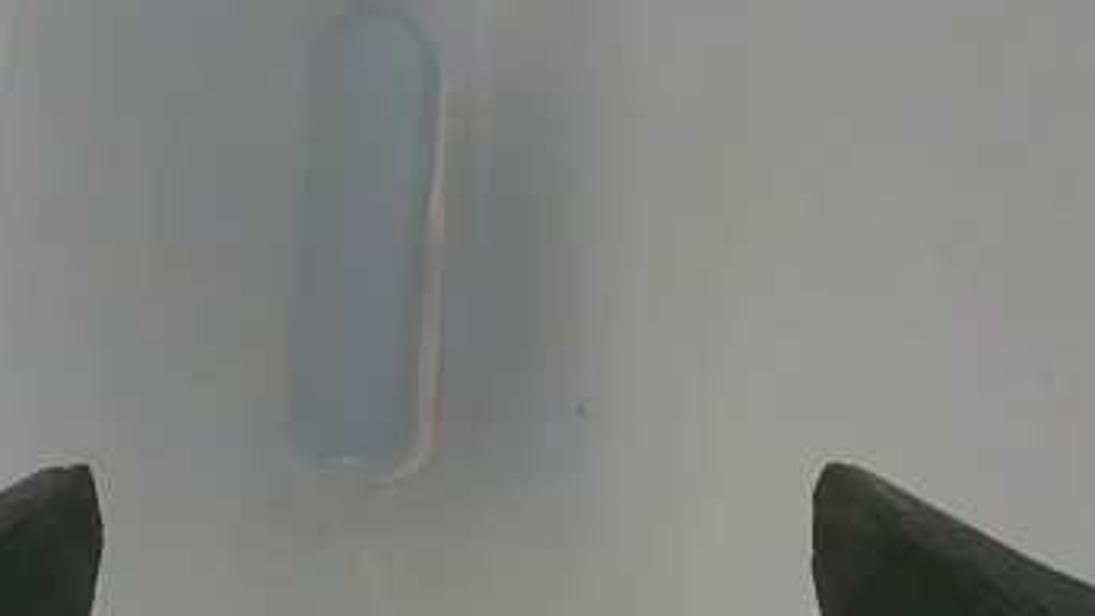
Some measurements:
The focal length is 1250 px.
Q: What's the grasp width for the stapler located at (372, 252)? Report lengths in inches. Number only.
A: 1.5
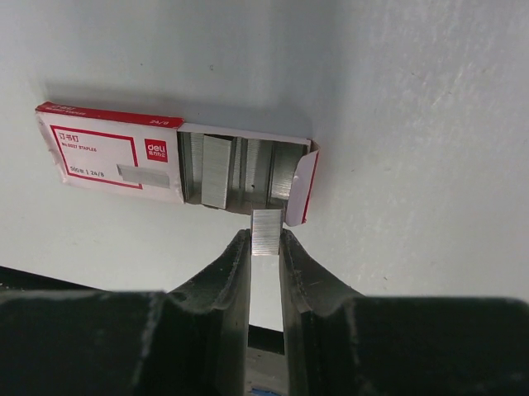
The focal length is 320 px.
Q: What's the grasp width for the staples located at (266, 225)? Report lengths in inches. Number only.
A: 0.5
